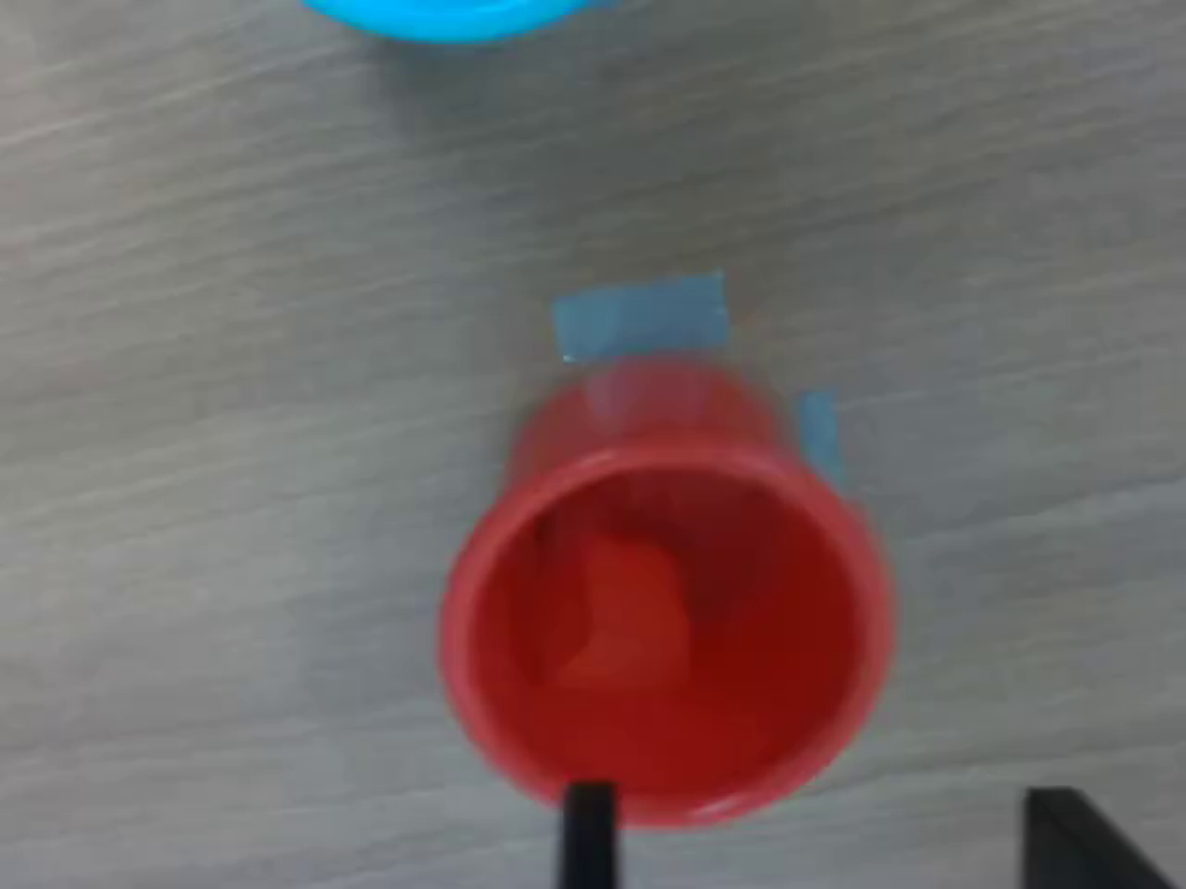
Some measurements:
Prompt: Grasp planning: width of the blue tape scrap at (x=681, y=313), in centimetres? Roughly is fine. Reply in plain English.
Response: Best guess: 2 centimetres.

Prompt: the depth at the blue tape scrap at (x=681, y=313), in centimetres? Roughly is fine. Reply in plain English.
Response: I'd estimate 29 centimetres.

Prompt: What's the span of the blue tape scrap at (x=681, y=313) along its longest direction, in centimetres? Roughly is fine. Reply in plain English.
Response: I'd put the blue tape scrap at (x=681, y=313) at 4 centimetres.

